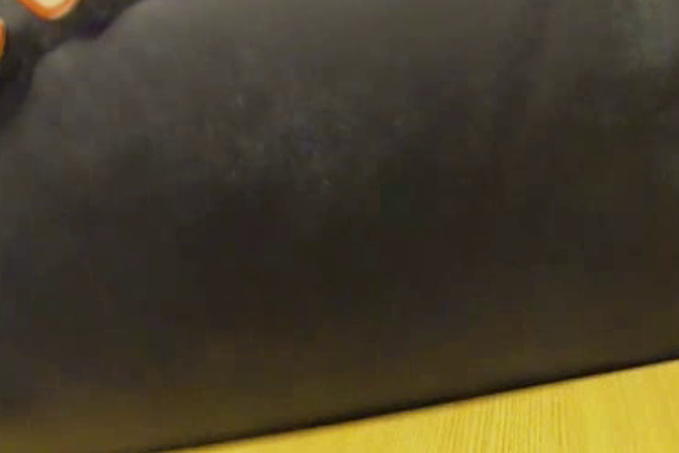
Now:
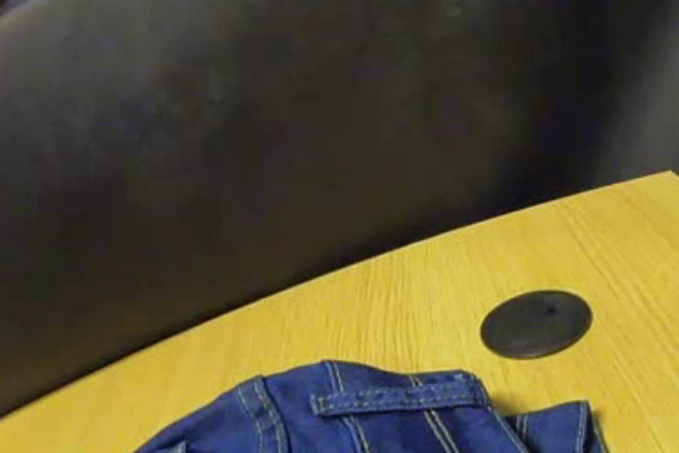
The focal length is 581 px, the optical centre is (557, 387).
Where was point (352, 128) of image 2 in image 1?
out of view
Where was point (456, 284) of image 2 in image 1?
out of view
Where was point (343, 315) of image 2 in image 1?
out of view
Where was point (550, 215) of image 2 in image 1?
out of view
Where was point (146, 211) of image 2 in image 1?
[582, 229]
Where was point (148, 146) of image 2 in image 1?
[614, 147]
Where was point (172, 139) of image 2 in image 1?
[648, 147]
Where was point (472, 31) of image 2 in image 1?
out of view
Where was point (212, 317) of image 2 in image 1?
[607, 373]
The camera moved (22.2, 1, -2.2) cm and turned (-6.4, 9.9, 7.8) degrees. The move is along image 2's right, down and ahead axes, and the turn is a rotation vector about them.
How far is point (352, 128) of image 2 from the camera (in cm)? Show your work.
Same point in image 1: out of view, so can't triangulate
Depth ≈ 32.4 cm
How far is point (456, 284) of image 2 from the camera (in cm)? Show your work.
Same point in image 1: out of view, so can't triangulate
Depth ≈ 33.0 cm
